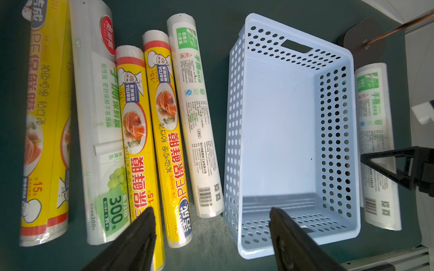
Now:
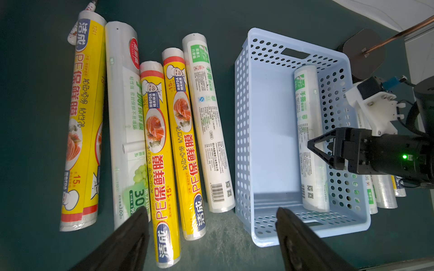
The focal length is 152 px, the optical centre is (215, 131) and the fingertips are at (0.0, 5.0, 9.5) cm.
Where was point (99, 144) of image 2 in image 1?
[67, 144]
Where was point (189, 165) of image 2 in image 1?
[174, 167]
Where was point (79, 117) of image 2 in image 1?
[39, 113]
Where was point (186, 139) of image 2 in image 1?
[170, 138]
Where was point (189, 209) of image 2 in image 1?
[173, 215]
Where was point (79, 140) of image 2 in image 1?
[39, 140]
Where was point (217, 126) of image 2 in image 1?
[206, 124]
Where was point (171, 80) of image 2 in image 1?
[153, 69]
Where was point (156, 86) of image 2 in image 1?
[135, 76]
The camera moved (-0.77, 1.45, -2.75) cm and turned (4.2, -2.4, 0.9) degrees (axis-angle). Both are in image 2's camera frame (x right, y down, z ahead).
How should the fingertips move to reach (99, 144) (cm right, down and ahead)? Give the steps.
Same point in image 1: (67, 144)
Lens distortion: small
With the camera's turn undone = (67, 144) rotated by (-4.2, 2.4, -0.9) degrees = (78, 157)
Parallax in x = 78 − 99 = -21 px
Pixels from centre = 78 − 215 = -137 px
Depth = (focal length × move right − pixels from centre × move ahead) / parallax = (152 × (-0.77) − (-137) × (-2.75)) / (-21) = (-117.04 − 376.75) / (-21) = -493.79 / (-21) = 23.5 cm
Right of the camera = (x − centre x) × depth / focal length = (99 − 215) × 23.5 / 152 = -17.9 cm
Down from the camera = (y − centre y) × depth / focal length = (144 − 131) × 23.5 / 152 = 2.0 cm
Offset = (right, down, depth) − fingertips = (-17.9, 2.0, 23.5) − (0.0, 5.0, 9.5) = (-17.9, -3.0, 14.0) cm
Would closing now pinch that exact spot? no
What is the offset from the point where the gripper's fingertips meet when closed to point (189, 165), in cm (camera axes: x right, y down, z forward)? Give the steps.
Same point in image 1: (174, 167)
Lens distortion: small
With the camera's turn undone = (174, 167) rotated by (-4.2, 2.4, -0.9) degrees = (181, 179)
Parallax in y = 179 − 165 = 14 px
Pixels from centre = 179 − 131 = 48 px
Depth = (focal length × move down − pixels from centre × move ahead) / parallax = (152 × 1.45 − 48 × (-2.75)) / 14 = (220.4 − (-132)) / 14 = 352.4 / 14 = 25.2 cm
Right of the camera ≈ -4.2 cm
Down from the camera ≈ 5.3 cm
Offset = (right, down, depth) − fingertips = (-4.2, 5.3, 25.2) − (0.0, 5.0, 9.5) = (-4.2, 0.3, 15.7) cm
Would closing now pinch that exact spot? no
